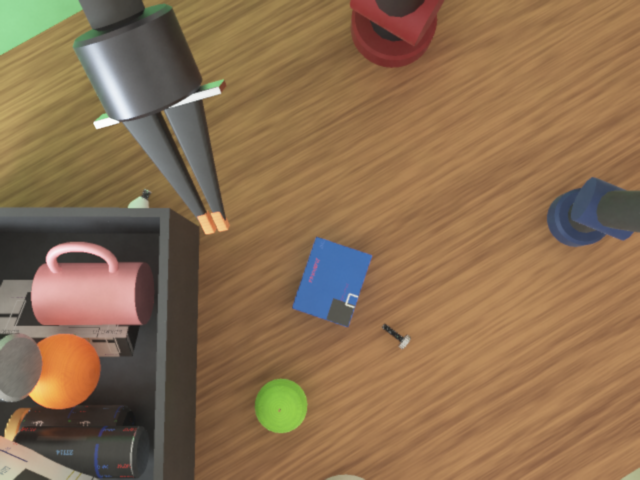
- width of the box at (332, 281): 2.8 inches
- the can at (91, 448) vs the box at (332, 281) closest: the can
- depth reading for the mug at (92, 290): 27.3 inches
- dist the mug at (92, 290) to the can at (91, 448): 6.4 inches
